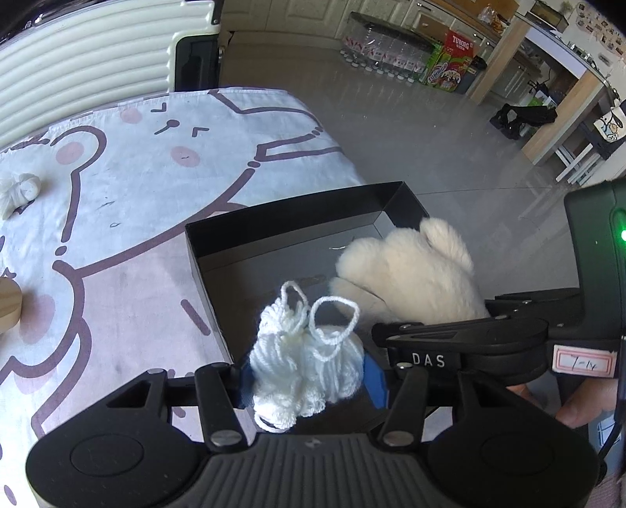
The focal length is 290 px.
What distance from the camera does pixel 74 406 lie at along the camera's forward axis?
15.5 centimetres

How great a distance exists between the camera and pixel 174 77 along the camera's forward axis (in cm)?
31.9

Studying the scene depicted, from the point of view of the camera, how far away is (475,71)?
1.14 m

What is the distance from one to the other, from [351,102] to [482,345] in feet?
3.09

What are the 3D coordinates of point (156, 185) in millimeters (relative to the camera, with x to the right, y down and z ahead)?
(-164, -106, 263)

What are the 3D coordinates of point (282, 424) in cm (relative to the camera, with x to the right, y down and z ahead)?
(-1.3, 6.1, 11.9)

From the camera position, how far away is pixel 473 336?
11.9 cm

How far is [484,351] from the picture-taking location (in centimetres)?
10.5

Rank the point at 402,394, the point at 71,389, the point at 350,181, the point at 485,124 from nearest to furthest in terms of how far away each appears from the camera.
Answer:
the point at 402,394, the point at 71,389, the point at 350,181, the point at 485,124

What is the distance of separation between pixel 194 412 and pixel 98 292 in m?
0.13

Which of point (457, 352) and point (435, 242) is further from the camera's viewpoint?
point (435, 242)

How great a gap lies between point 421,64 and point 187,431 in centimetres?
156.4

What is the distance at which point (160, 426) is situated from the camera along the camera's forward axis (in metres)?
0.06

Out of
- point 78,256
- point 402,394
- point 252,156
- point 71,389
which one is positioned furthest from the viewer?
point 252,156

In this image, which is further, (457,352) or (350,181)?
(350,181)

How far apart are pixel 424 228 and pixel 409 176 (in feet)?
1.82

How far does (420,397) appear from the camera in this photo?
3.05 inches

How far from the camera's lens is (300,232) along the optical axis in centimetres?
26.6

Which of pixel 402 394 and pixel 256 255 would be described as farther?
pixel 256 255

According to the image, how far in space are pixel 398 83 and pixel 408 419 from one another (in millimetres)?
1427

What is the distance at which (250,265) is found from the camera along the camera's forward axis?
0.24 meters

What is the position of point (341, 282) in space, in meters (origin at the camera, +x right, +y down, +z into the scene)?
(0.022, -0.003, 0.221)

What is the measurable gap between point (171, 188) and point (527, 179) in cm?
143.4
